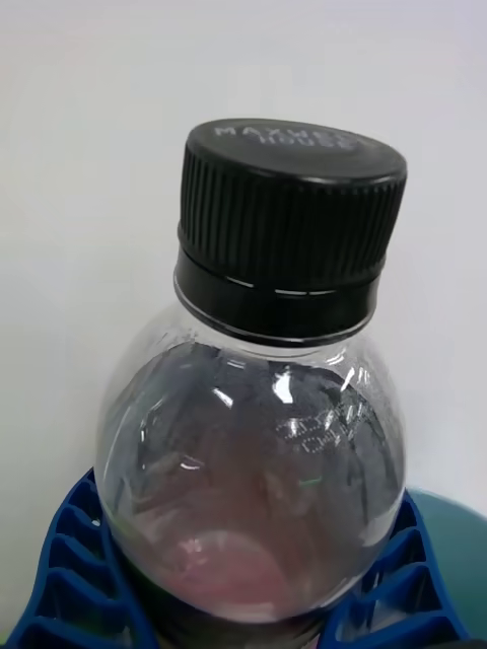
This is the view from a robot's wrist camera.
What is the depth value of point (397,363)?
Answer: It's 11.6 in away.
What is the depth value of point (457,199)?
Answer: Point (457,199) sits about 10.5 in away.
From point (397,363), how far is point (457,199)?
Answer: Around 4.8 in, point to point.
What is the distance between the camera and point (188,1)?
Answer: 8.9 in.
